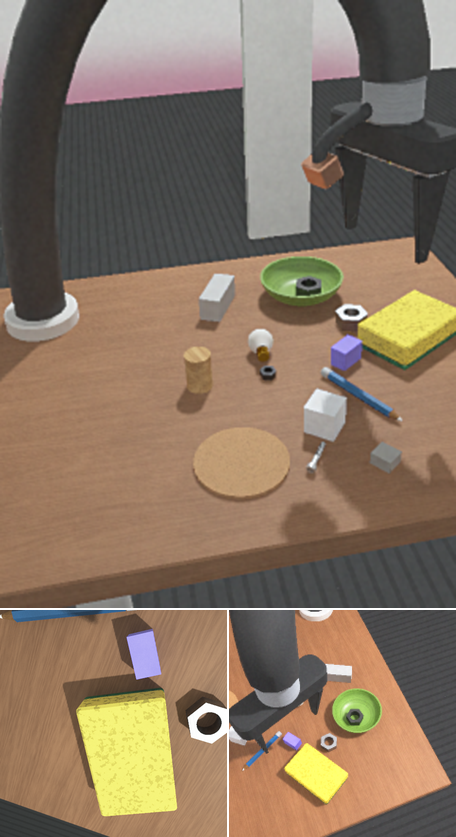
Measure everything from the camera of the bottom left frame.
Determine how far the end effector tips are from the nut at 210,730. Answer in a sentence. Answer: The distance from the fingertips to the nut at 210,730 is 15.0 centimeters.
